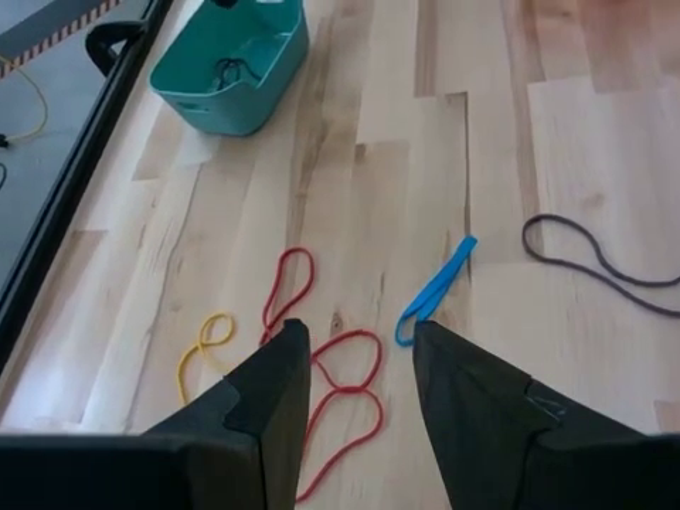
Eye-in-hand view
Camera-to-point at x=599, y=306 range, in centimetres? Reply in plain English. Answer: The z-distance from the camera to the point at x=599, y=306 is 26.4 cm.
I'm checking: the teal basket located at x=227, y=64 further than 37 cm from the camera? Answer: yes
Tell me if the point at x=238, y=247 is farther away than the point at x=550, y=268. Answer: yes
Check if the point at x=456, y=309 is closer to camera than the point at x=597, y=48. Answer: yes
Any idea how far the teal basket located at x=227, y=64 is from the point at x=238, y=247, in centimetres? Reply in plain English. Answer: Between the teal basket located at x=227, y=64 and the point at x=238, y=247, the distance is 22.2 cm.
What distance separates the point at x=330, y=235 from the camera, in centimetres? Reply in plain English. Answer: From where the picture was taken, the point at x=330, y=235 is about 33.7 cm away.
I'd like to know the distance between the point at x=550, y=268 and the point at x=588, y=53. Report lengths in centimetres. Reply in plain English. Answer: The 3D distance between the point at x=550, y=268 and the point at x=588, y=53 comes to 19.0 cm.
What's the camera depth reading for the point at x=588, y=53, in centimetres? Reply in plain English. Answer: From where the picture was taken, the point at x=588, y=53 is about 35.7 cm away.
